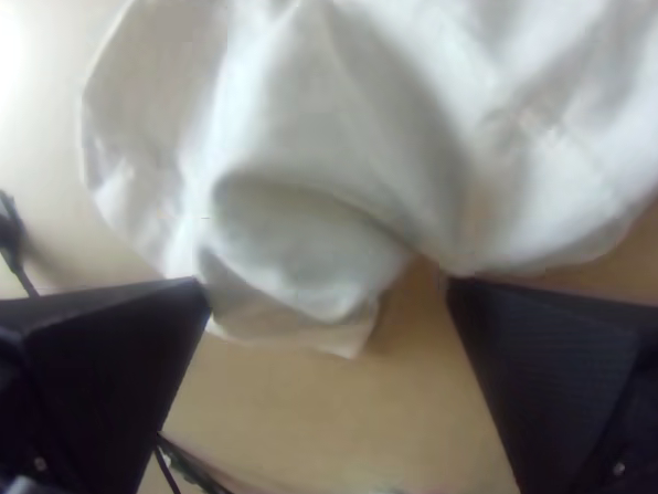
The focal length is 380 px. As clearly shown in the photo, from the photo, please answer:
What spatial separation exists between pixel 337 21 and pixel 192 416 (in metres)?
0.21

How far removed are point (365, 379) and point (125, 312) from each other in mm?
109

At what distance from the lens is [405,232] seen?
101 millimetres

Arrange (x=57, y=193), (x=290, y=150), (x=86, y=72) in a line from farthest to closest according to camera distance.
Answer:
(x=57, y=193) > (x=86, y=72) > (x=290, y=150)

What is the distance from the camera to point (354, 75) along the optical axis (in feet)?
0.28

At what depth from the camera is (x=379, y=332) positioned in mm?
143

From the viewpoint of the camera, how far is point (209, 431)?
198 mm

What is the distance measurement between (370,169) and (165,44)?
0.08 metres

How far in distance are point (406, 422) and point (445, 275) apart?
0.07 m

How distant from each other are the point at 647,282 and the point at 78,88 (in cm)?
26.8

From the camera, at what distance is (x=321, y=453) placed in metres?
0.18

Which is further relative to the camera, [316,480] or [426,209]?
[316,480]

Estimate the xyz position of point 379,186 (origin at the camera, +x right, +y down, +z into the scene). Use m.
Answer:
(0.013, -0.015, 0.094)

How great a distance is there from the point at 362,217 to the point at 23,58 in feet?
0.76

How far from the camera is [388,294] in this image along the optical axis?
0.447ft

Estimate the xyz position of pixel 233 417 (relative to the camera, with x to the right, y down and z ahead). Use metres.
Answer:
(-0.050, 0.093, 0.186)

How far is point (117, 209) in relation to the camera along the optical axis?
12.9 centimetres

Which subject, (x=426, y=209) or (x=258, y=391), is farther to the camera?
(x=258, y=391)

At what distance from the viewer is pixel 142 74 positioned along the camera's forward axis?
0.11 metres

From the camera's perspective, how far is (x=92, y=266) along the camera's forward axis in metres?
0.18

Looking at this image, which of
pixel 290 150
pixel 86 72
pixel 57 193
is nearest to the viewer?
pixel 290 150

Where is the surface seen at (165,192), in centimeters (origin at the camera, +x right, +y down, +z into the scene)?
(-5.8, -1.8, 12.5)
